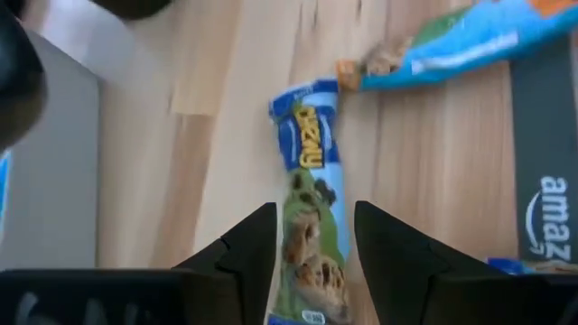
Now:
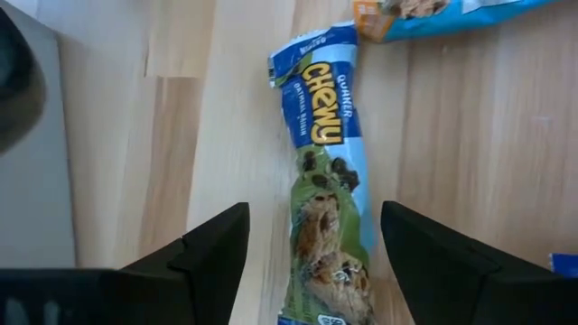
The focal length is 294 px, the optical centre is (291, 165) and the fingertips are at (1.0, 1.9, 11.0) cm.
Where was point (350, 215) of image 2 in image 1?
[329, 225]
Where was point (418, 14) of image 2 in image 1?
[380, 73]
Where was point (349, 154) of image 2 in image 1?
[328, 176]
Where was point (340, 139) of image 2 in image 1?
[321, 164]
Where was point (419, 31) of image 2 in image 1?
[383, 84]
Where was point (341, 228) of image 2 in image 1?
[321, 235]
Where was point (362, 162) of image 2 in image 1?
[339, 183]
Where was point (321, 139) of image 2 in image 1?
[306, 164]
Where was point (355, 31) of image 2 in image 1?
[336, 82]
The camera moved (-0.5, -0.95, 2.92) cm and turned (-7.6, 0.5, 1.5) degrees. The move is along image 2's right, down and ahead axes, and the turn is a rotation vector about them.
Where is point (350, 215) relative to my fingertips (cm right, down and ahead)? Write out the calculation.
In image 1: (329, 225)
Lens distortion: small
With the camera's turn undone = (329, 225) rotated by (7.6, -0.5, -1.5) degrees = (327, 184)
Disparity in y = 184 - 215 = -31 px
Pixels from centre = 184 - 165 = 19 px
Depth = (focal length * move down - pixels from centre * move ahead) / disparity = (294 * (-0.95) - 19 * 2.92) / (-31) = (-279.3 - 55.48) / (-31) = -334.78 / (-31) = 10.8 cm
Right of the camera = (x - centre x) * depth / focal length = (350 - 291) * 10.8 / 294 = 2.2 cm
Down from the camera = (y - centre y) * depth / focal length = (215 - 165) * 10.8 / 294 = 1.8 cm
Offset = (right, down, depth) - fingertips = (2.2, 1.8, 10.8) - (1.0, 1.9, 11.0) = (1.2, -0.1, -0.2) cm
Between the fingers? yes
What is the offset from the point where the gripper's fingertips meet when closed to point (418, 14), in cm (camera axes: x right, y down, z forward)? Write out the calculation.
In image 1: (380, 73)
Lens distortion: small
With the camera's turn undone = (380, 73) rotated by (7.6, -0.5, -1.5) degrees = (379, 26)
Disparity in x = 379 - 418 = -39 px
Pixels from centre = 379 - 291 = 88 px
Depth = (focal length * move right - pixels from centre * move ahead) / disparity = (294 * (-0.5) - 88 * 2.92) / (-39) = (-147 - 256.96) / (-39) = -403.96 / (-39) = 10.4 cm
Right of the camera = (x - centre x) * depth / focal length = (418 - 291) * 10.4 / 294 = 4.5 cm
Down from the camera = (y - centre y) * depth / focal length = (14 - 165) * 10.4 / 294 = -5.3 cm
Offset = (right, down, depth) - fingertips = (4.5, -5.3, 10.4) - (1.0, 1.9, 11.0) = (3.5, -7.2, -0.6) cm
Between the fingers? no
